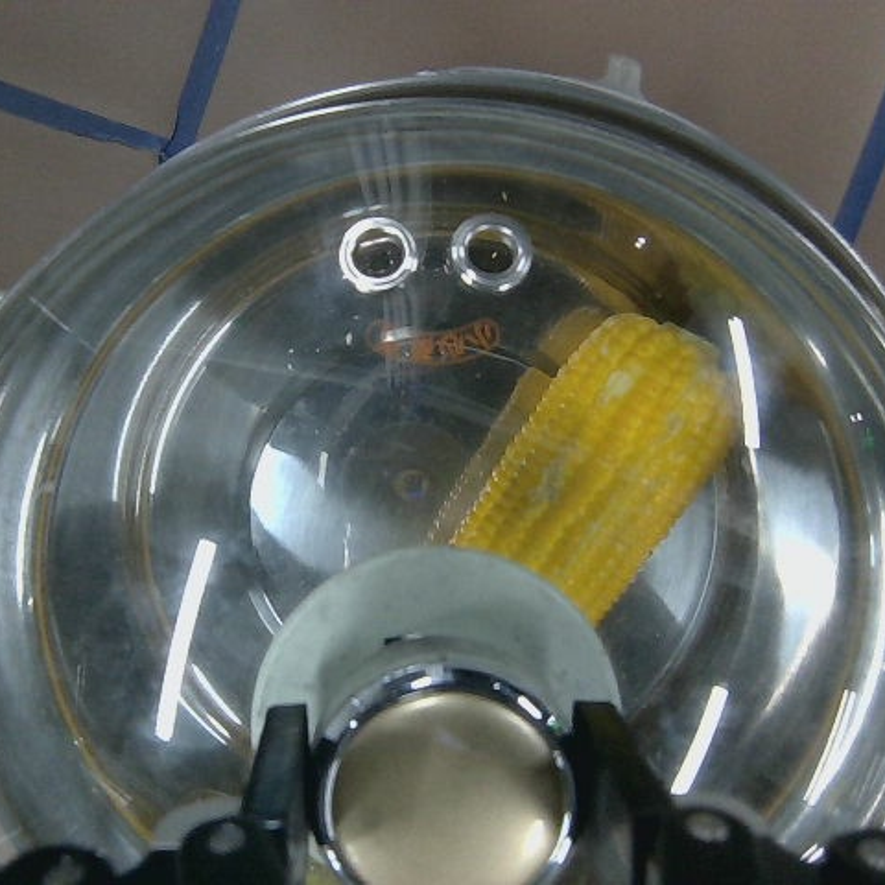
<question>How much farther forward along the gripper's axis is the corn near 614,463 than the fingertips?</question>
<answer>Approximately 81 mm.</answer>
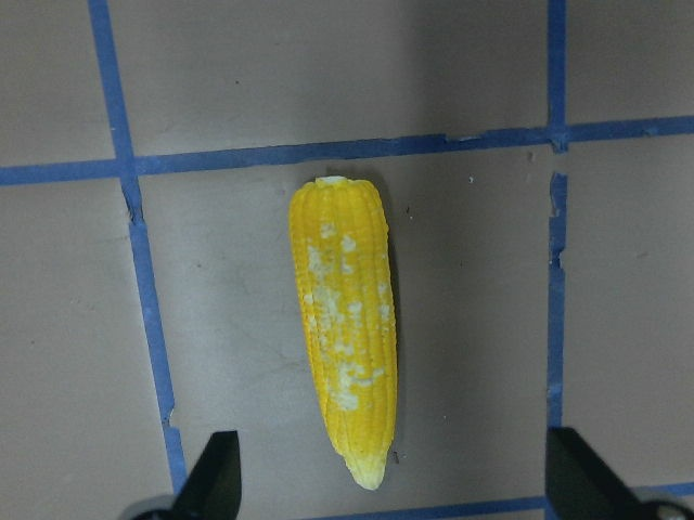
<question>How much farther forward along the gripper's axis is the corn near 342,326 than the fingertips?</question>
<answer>Approximately 89 mm.</answer>
